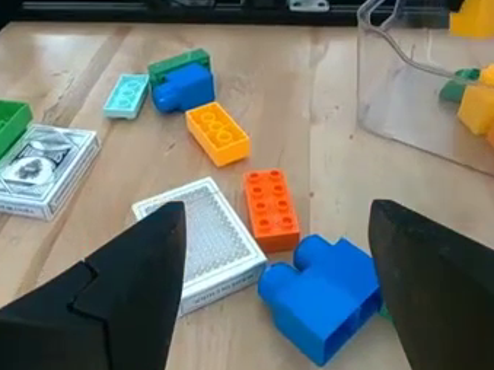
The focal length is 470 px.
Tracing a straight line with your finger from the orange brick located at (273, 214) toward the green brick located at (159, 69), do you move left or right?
Left

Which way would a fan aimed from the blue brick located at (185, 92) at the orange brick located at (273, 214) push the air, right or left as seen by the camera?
Right

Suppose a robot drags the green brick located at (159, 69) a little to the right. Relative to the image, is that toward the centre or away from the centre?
Toward the centre

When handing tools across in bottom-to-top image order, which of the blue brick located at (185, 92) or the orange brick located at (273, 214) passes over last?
The blue brick

